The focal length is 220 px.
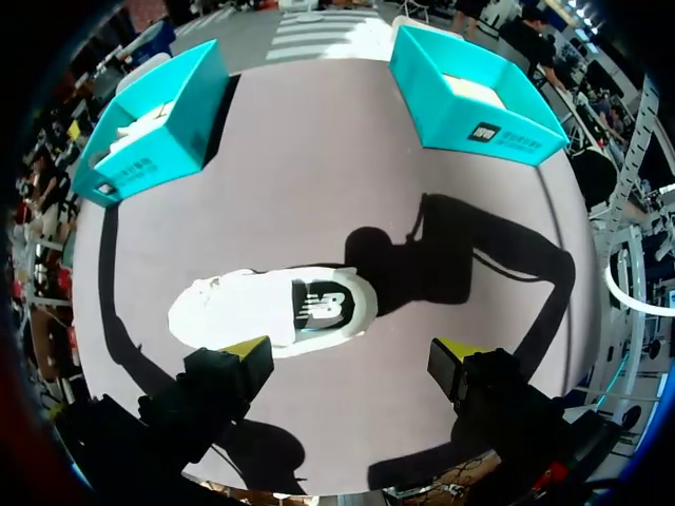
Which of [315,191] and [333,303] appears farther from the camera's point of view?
[315,191]

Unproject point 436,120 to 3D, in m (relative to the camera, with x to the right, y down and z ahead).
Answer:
(0.137, -0.227, 0.294)

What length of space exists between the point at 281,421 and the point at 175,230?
0.36m

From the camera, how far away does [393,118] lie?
36.9 centimetres

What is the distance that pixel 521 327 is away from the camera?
0.32 m

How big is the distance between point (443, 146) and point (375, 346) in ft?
1.20

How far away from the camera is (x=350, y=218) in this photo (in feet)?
1.07

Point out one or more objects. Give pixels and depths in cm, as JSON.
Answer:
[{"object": "shoe", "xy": [271, 311], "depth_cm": 19.9}]

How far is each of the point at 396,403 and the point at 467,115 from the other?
1.524 feet

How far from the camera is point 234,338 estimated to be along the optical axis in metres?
0.20

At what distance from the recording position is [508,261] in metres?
0.34

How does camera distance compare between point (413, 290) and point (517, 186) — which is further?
point (517, 186)

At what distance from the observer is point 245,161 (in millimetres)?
325

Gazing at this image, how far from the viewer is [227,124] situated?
335 mm

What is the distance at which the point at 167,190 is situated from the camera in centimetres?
30.3

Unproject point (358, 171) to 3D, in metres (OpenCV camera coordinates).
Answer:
(0.009, -0.142, 0.340)

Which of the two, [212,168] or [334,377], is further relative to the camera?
[212,168]

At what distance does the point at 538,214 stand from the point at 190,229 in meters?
0.71
